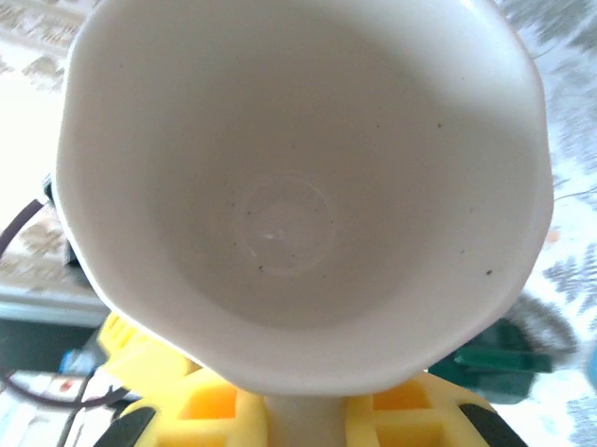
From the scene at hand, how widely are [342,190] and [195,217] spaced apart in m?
0.050

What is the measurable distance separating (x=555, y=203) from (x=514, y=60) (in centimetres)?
35.0

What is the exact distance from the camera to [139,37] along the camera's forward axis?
70 millimetres

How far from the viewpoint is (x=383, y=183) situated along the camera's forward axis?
0.112 metres

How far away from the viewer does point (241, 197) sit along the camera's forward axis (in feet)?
0.408

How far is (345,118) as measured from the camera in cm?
10.9

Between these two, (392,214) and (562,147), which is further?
(562,147)

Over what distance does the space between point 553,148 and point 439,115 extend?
0.351 meters

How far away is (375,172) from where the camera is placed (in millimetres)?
113

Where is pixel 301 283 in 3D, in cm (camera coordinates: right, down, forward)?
(0.1, 2.0, 12.3)

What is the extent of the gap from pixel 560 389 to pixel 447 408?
0.337m

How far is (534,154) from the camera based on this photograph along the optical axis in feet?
0.211

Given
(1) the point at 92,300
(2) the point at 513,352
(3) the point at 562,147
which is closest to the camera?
(2) the point at 513,352

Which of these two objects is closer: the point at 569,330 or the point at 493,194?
the point at 493,194

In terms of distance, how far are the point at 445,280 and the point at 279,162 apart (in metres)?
0.069

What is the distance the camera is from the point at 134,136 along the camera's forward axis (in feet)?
0.254

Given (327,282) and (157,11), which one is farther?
(327,282)

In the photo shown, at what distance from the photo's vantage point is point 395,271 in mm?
94

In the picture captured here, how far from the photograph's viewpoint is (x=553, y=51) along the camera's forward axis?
378mm

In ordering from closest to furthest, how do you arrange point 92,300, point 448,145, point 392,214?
point 448,145
point 392,214
point 92,300

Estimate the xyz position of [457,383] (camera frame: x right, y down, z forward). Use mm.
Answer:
(140, 141, 322)

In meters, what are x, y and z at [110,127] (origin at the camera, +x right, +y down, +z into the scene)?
(-0.035, -0.018, 0.069)
